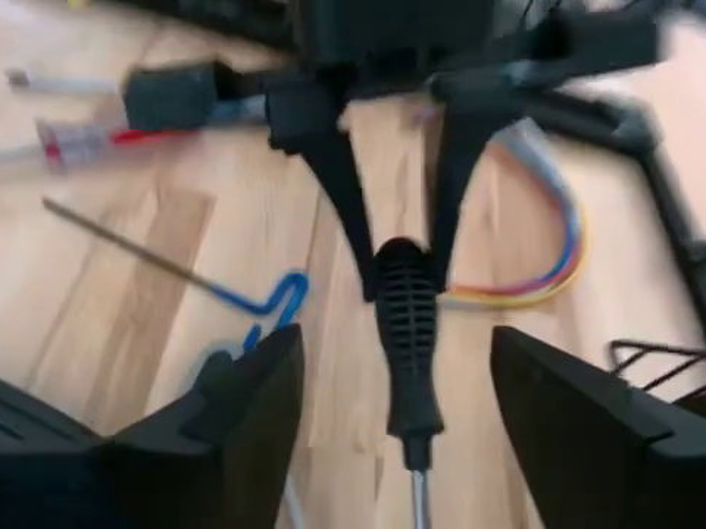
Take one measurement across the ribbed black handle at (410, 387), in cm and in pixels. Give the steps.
True span ~ 9.1 cm
Edges: (401, 238), (415, 470)
Apparent span = sqrt((415 - 401)**2 + (470 - 238)**2) = 232 px
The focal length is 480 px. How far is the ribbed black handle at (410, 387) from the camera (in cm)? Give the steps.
Distance = focal length * true span / apparent span = 480 * 9.1 / 232 = 18.8 cm
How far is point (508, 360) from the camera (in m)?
0.095
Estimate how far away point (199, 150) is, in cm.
35.3
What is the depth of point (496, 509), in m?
0.265
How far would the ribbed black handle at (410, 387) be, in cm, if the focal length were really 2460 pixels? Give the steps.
Distance = focal length * true span / apparent span = 2460 * 9.1 / 232 = 96.5 cm
